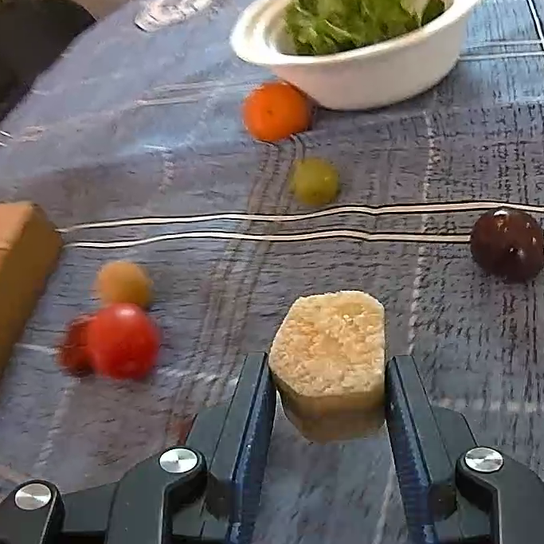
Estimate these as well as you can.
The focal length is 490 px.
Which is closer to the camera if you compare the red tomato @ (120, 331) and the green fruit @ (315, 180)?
The red tomato
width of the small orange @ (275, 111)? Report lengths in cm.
3.7 centimeters
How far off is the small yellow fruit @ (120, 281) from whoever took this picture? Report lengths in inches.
8.4 inches
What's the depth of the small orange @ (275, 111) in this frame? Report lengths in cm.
25.3 centimeters
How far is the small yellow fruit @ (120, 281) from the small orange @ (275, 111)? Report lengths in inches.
4.6 inches
